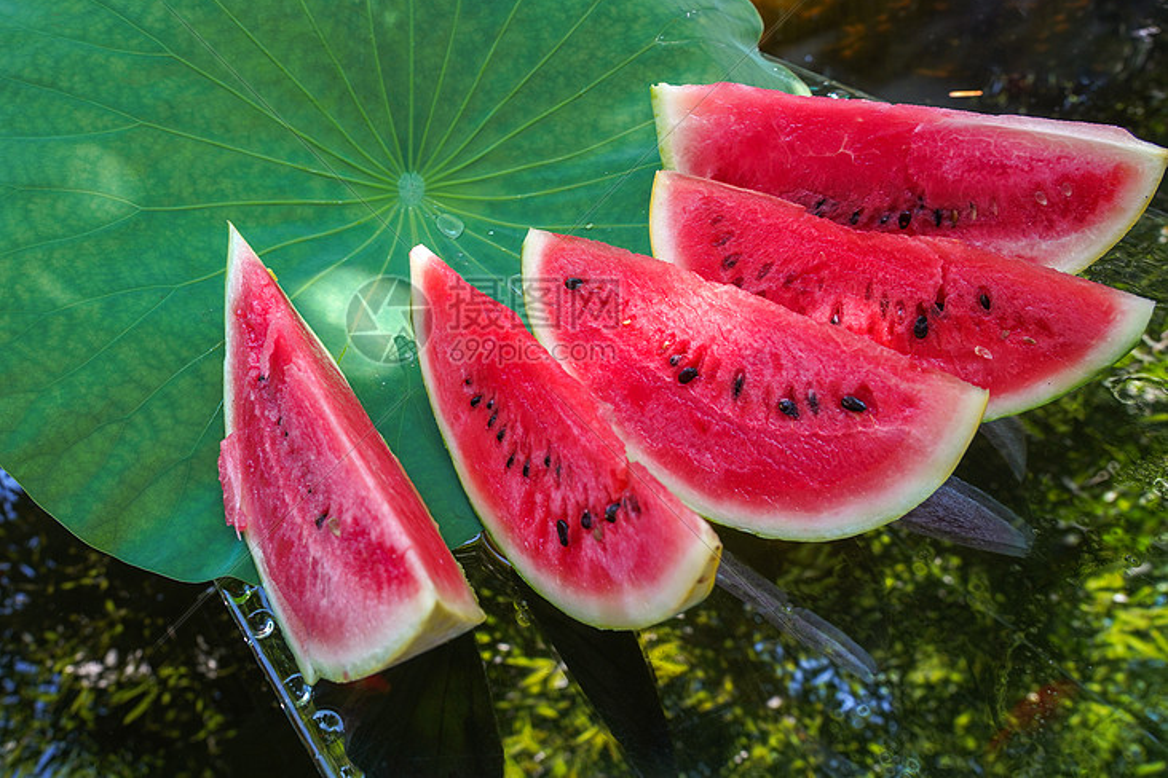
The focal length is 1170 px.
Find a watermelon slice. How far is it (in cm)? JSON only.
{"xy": [903, 290], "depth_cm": 45.4}
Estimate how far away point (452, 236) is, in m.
0.502
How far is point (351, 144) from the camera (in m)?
0.508
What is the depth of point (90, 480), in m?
0.415
